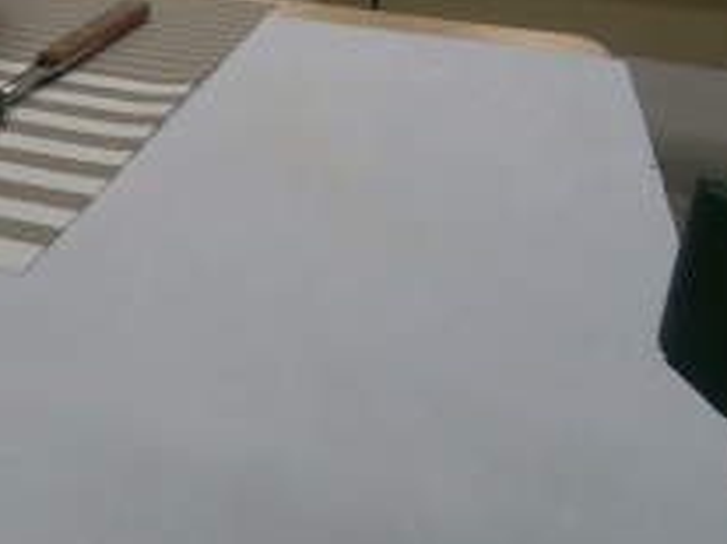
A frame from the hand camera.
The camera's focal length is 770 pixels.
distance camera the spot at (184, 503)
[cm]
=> Depth: 16.2 cm.
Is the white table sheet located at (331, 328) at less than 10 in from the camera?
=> Yes.
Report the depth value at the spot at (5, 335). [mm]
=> Approximately 196 mm.
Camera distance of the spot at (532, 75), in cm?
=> The spot at (532, 75) sits about 39.6 cm away.
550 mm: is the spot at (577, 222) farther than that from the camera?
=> No.
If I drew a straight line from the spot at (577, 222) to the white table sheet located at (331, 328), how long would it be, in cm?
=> I'd say 11.0 cm.
